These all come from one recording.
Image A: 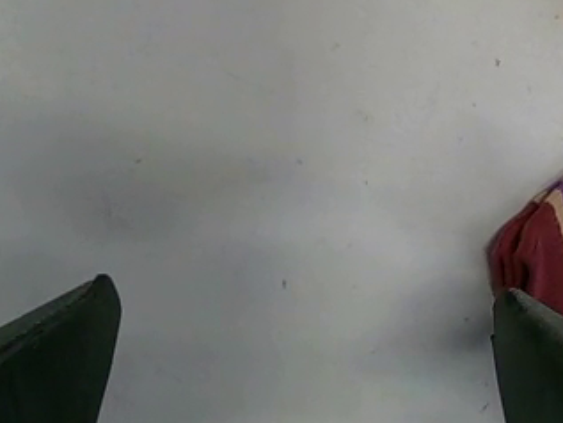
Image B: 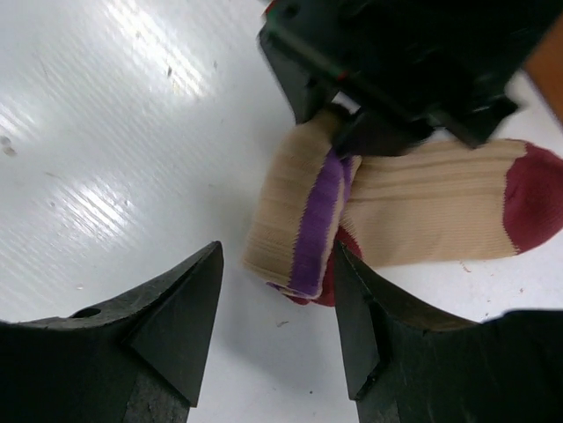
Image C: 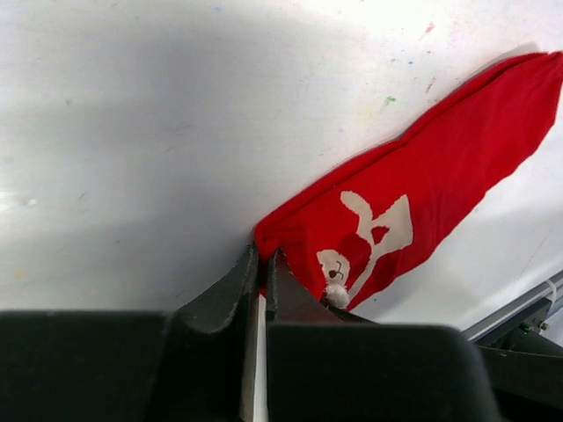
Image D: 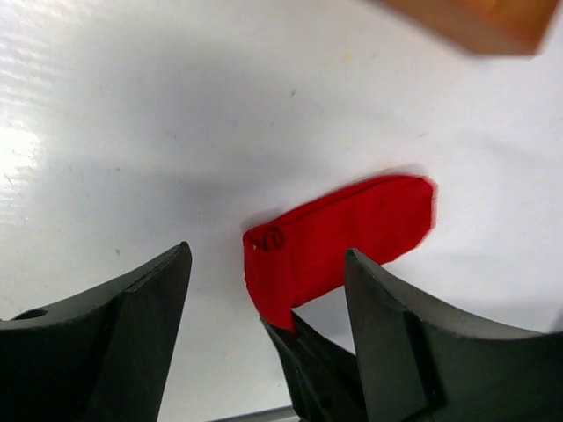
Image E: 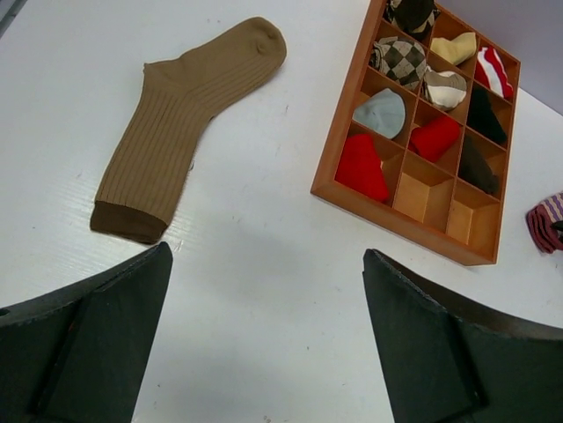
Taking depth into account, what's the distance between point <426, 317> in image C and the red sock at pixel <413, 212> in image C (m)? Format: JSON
{"value_m": 0.130}
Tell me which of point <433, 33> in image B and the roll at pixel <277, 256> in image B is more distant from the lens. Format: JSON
{"value": "roll at pixel <277, 256> in image B"}
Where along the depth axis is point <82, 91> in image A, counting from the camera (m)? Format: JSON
{"value_m": 0.240}
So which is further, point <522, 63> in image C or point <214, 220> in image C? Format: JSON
{"value": "point <522, 63> in image C"}
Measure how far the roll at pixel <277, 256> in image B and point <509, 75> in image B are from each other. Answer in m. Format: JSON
{"value_m": 0.109}
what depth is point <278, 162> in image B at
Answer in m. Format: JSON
{"value_m": 0.157}
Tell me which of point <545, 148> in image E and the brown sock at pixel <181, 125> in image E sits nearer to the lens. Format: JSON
{"value": "brown sock at pixel <181, 125> in image E"}
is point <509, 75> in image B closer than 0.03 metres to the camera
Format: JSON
{"value": false}
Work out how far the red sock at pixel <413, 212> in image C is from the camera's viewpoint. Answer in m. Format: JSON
{"value_m": 0.188}
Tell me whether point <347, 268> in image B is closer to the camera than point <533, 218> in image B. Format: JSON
{"value": true}
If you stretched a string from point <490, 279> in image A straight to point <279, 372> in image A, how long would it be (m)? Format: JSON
{"value_m": 0.122}
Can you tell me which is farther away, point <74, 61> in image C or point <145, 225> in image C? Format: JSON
{"value": "point <145, 225> in image C"}
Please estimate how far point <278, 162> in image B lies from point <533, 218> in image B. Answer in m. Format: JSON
{"value_m": 0.165}
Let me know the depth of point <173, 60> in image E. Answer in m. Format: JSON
{"value_m": 0.403}
